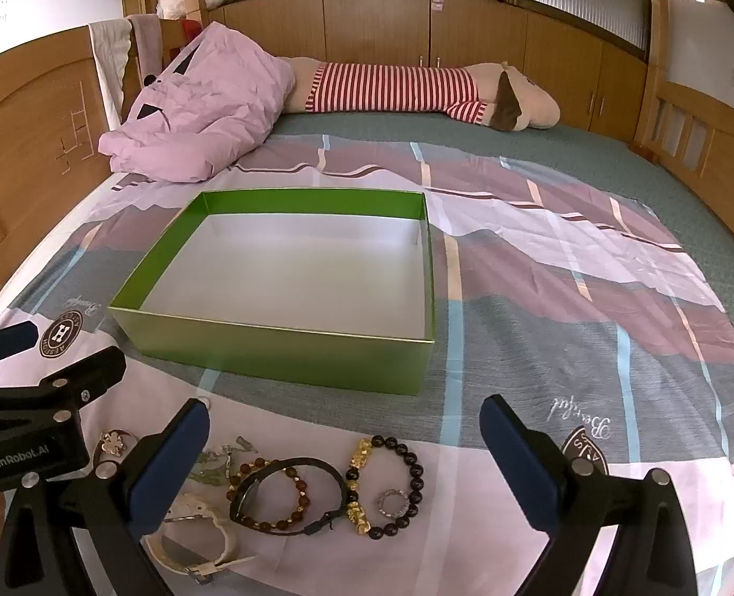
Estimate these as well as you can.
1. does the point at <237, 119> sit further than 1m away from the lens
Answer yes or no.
No
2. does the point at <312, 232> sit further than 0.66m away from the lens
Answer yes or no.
No
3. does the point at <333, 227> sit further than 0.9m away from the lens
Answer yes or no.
No
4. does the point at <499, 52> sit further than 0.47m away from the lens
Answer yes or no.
Yes
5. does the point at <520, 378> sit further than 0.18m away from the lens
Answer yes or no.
Yes
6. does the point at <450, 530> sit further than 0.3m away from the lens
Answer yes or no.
No
